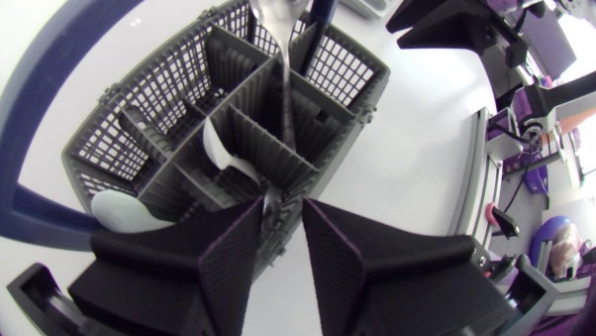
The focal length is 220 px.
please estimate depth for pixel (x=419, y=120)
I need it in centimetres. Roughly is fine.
Roughly 31 centimetres from the viewpoint.
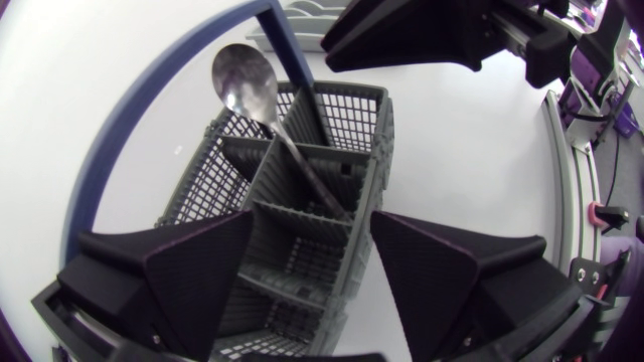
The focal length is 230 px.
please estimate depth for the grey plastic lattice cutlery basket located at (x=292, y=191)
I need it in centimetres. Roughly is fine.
Roughly 20 centimetres from the viewpoint.
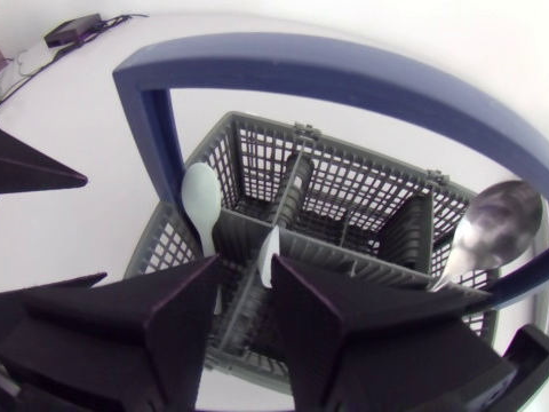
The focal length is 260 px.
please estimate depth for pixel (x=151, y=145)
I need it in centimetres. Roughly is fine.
Roughly 9 centimetres from the viewpoint.
